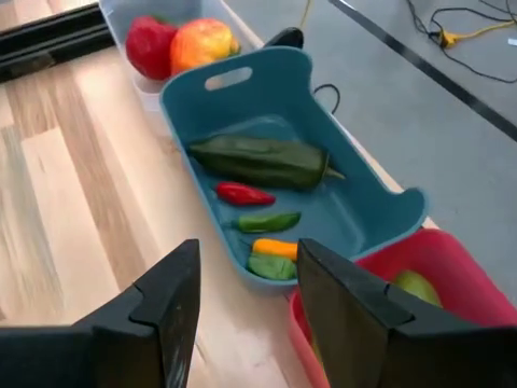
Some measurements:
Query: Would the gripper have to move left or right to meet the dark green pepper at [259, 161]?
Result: Right.
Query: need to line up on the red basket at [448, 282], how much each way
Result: 15.2 cm right, 8.8 cm down.
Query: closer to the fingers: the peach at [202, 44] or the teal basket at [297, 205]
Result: The teal basket.
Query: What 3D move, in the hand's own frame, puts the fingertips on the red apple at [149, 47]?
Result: 8.1 cm left, 7.3 cm up, 29.9 cm forward.
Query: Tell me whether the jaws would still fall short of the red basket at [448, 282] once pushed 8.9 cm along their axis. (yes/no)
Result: Yes.
